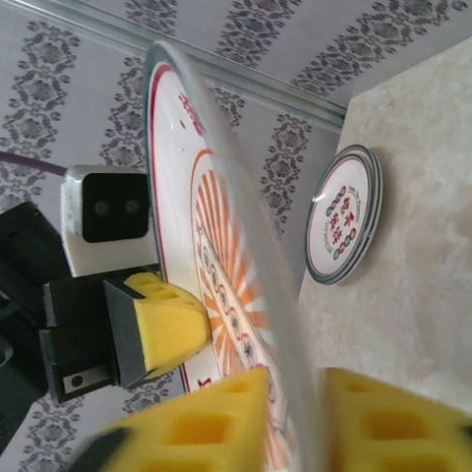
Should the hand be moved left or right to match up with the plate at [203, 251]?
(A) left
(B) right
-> (A)
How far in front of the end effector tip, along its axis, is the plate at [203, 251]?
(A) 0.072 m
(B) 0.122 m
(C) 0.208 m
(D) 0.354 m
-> (A)
